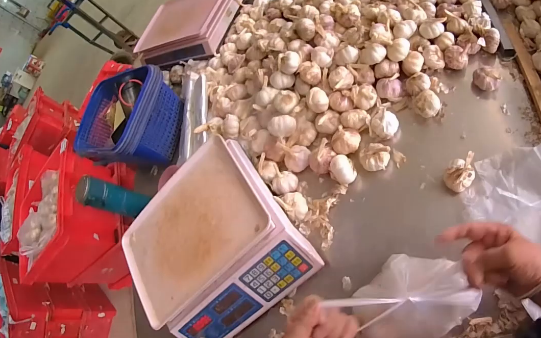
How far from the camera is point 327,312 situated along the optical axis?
0.317 meters

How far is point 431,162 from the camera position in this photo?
503mm

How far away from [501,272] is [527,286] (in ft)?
0.114

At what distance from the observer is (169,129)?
2.567ft

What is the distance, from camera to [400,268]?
35.6 centimetres

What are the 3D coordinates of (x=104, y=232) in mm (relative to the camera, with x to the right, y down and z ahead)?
(-680, 217, 1114)

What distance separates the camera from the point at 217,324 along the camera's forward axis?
541 millimetres

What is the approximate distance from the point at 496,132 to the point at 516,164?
83 mm

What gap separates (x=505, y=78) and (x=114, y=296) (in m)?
2.478

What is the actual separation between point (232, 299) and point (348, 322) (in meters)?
0.267

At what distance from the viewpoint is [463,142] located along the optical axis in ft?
1.585

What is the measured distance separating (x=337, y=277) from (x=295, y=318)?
22.1 cm

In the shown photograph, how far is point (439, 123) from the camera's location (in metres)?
0.532

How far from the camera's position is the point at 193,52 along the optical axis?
0.833m

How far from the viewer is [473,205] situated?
1.420 feet

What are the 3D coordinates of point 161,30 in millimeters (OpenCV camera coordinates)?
(-350, -431, 860)

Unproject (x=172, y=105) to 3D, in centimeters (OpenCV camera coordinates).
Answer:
(-25.9, -16.9, 78.0)

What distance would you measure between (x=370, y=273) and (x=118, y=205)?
21.96 inches
